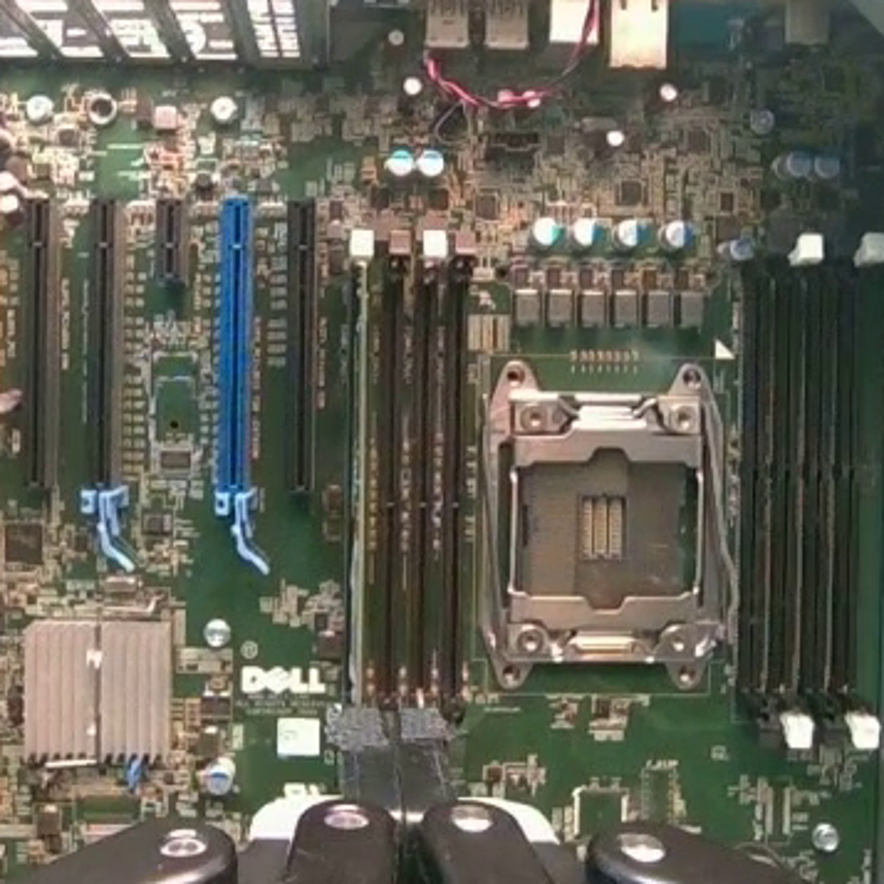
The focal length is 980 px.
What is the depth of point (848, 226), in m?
0.311
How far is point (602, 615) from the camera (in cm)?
30.5
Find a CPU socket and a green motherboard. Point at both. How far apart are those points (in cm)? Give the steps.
CPU socket: pixel (605, 570), depth: about 30.8 cm
Green motherboard: pixel (298, 305), depth: about 30.5 cm
Difference across the image: about 12.8 cm
Depth difference = 30.8 - 30.5 = 0.3 cm
Straight-line distance = sqrt(difference across the image^2 + depth difference^2) = sqrt(12.8^2 + 0.3^2) = 12.8 cm
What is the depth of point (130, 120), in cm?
31.1
